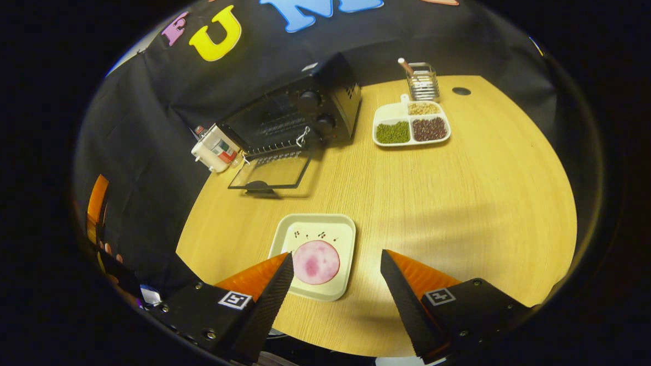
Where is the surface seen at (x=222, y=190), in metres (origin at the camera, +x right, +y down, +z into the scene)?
(-0.362, 0.029, 0.542)

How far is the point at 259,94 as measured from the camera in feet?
0.970

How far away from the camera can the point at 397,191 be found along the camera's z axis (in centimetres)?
24.2

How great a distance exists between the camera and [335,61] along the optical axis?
0.293m

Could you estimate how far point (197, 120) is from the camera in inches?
31.68

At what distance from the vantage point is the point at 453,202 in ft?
0.606

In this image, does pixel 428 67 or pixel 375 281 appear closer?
pixel 375 281

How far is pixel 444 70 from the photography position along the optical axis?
1.079 feet

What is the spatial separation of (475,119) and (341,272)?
384 millimetres

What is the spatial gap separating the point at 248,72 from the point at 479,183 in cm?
75.8

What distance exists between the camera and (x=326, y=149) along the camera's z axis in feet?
1.263

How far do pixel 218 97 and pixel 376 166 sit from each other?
0.789 m

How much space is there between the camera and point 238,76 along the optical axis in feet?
1.659

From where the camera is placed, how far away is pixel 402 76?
1.351 feet

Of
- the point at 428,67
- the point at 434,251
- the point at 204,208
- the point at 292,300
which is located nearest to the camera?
the point at 434,251

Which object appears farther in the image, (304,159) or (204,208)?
(204,208)

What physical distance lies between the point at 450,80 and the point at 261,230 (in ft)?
2.171

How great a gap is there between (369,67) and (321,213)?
1.619ft

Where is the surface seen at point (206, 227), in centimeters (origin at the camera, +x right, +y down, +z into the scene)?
(-38.8, 16.1, 45.9)

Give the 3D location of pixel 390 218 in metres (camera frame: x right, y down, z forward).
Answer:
(0.087, 0.055, 0.223)

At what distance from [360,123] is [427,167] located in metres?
0.213

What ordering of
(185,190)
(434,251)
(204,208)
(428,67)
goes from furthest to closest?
(185,190) → (204,208) → (428,67) → (434,251)

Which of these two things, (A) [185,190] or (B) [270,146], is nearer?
(B) [270,146]
